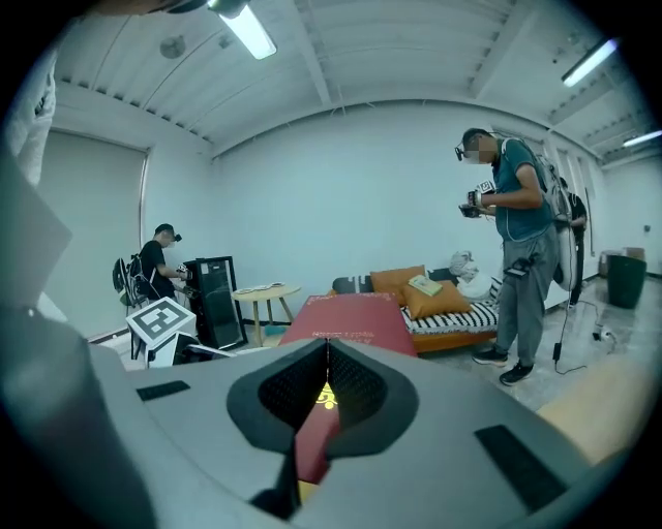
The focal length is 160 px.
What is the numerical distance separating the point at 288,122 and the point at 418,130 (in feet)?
5.345

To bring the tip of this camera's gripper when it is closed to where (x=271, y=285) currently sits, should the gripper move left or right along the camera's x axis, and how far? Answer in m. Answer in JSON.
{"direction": "left", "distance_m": 0.538}

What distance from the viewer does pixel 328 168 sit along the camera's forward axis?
5.476 feet

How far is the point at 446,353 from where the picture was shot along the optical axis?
3.509 feet

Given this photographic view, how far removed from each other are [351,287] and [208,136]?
9.816 ft

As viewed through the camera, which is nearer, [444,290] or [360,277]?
[444,290]

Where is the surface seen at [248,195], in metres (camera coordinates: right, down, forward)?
(-1.105, -0.914, 1.907)

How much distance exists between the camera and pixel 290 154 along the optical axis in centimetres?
173.8

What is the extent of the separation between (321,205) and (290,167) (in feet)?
2.164

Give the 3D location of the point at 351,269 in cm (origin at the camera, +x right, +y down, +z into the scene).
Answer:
(23.4, 7.0, 173.1)

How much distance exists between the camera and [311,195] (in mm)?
1741

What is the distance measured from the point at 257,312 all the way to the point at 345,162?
1792 mm

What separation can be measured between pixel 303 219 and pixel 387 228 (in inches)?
37.43

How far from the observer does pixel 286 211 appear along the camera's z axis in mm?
1823

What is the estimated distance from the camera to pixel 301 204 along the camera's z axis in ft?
5.822

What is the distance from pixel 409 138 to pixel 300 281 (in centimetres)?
214.7

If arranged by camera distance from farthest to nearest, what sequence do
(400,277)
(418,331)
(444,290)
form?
(400,277) > (444,290) > (418,331)

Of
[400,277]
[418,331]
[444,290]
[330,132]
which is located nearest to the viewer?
[418,331]

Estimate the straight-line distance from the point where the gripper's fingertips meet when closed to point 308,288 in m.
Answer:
1.789

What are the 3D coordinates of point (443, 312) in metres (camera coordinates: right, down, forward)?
(0.874, 0.385, 1.032)

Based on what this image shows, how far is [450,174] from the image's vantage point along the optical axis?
1376 mm

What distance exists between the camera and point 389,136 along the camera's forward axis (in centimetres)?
147.9

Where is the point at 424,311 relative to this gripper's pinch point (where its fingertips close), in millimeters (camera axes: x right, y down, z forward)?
(716, 313, 943)

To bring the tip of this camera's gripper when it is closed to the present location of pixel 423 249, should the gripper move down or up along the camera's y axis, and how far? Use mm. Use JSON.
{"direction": "up", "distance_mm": 196}

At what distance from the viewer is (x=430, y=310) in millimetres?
1044

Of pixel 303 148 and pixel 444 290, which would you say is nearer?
pixel 444 290

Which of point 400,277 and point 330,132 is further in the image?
point 330,132
